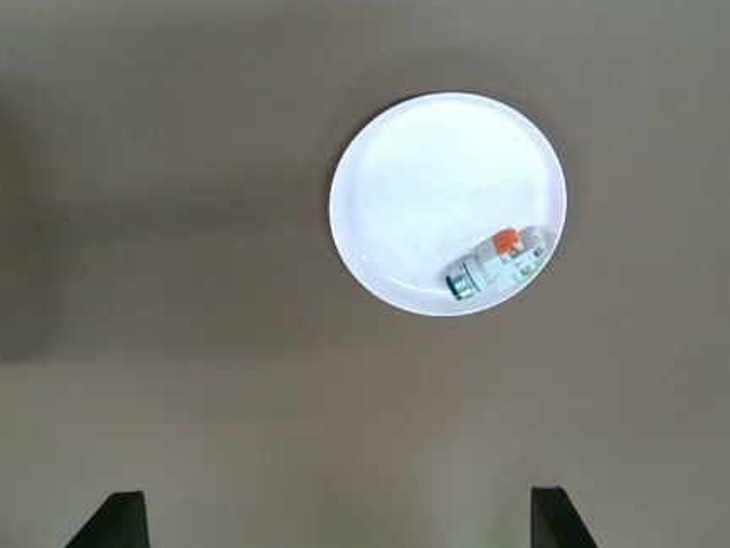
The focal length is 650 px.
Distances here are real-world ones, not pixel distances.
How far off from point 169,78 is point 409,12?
7.29 inches

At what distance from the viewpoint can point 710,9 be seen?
453 mm

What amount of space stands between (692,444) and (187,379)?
48.5 centimetres

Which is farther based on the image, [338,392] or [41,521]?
[41,521]

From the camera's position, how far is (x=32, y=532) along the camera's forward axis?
697mm

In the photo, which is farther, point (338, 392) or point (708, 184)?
point (338, 392)

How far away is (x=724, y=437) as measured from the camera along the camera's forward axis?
61.7 centimetres

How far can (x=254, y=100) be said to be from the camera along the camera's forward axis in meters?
0.493

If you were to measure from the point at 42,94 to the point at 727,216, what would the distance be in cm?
54.8

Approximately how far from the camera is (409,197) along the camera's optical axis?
1.694 feet

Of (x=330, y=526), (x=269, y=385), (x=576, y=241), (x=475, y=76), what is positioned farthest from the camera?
(x=330, y=526)

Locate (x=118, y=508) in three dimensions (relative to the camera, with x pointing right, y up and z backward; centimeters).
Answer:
(-5.2, -5.0, -14.0)

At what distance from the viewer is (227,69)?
48.4cm

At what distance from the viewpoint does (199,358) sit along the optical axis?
596mm

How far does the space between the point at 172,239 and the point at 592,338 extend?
0.374m

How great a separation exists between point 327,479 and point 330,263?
23.9 centimetres

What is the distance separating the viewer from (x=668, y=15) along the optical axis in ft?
1.497

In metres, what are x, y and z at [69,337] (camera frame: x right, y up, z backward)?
(-0.265, -0.056, -0.590)

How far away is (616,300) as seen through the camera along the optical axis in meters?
0.556

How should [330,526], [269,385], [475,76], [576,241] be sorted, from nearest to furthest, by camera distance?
1. [475,76]
2. [576,241]
3. [269,385]
4. [330,526]

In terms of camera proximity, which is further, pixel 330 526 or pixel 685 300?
pixel 330 526

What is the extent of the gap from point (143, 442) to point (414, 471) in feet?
0.873

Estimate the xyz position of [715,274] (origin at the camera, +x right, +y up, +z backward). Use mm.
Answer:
(298, -1, -543)
